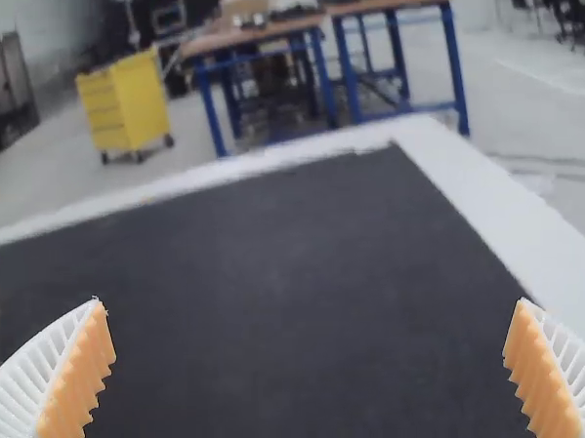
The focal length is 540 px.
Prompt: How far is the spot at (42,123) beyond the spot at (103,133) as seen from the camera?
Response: 1.9 m

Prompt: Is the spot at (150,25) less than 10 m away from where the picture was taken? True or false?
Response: True

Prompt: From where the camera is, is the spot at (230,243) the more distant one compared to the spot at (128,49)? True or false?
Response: False

